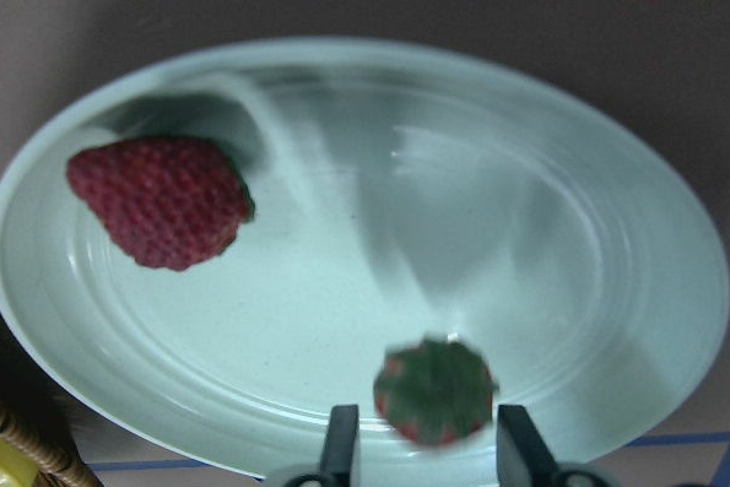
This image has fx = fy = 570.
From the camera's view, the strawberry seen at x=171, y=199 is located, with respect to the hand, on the left.
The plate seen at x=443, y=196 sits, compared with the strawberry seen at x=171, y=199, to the right in the photo.
